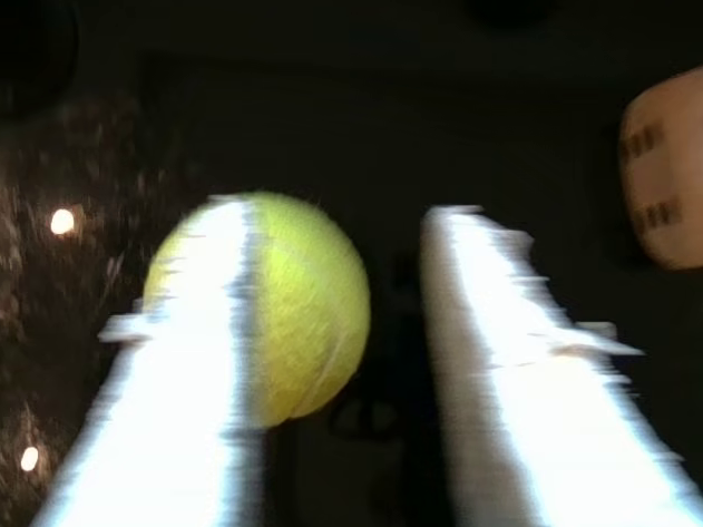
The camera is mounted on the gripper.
What's the length of the vector from point (677, 446) to point (272, 437)? Measure in meters. Answer in JSON.
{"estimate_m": 0.131}
Please give distance of point (692, 52) from point (379, 429). Measure in meters. Answer in JSON.
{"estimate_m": 0.159}
Give the depth of point (692, 52) relative to the camera. Measure in meters. Answer in JSON.
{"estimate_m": 0.241}
what is distance of point (648, 61) to the camera
Measure in meters. Answer in JSON.
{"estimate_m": 0.243}
Say the depth of point (272, 437). Measure in meters. Answer in JSON.
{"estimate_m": 0.252}
From the camera, how far is point (486, 55)? Measure in meters. Answer in JSON.
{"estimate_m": 0.250}
Let me know the depth of point (379, 429). Measure in meters. Answer in JSON.
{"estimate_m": 0.246}
